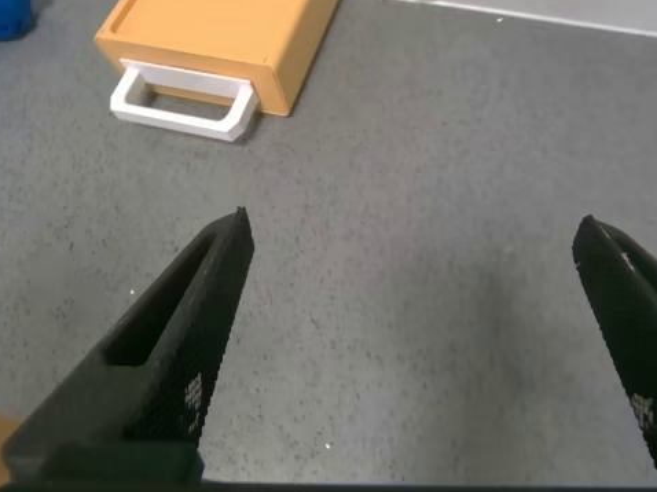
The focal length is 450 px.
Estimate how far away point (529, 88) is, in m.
0.484
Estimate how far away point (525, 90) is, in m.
0.484
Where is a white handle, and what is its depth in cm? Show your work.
Location: (142, 73)
Edge pixels: (178, 129), (189, 70)
Apparent size = sqrt((189 - 178)**2 + (129 - 70)**2) = 60 px
True size ~ 6.4 cm
Distance from the camera = focal length * true size / apparent size = 450 * 6.4 / 60 = 48.0 cm
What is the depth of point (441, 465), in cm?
34.0
